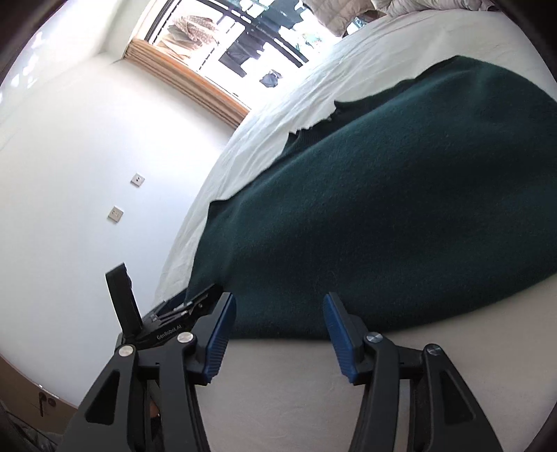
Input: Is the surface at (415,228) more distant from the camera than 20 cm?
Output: No
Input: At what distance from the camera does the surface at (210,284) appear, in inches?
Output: 10.3
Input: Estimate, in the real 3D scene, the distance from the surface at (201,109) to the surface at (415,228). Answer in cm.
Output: 265.4
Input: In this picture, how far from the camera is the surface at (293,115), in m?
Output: 0.445
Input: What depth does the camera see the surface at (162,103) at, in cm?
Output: 166.7
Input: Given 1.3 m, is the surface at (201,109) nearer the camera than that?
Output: No
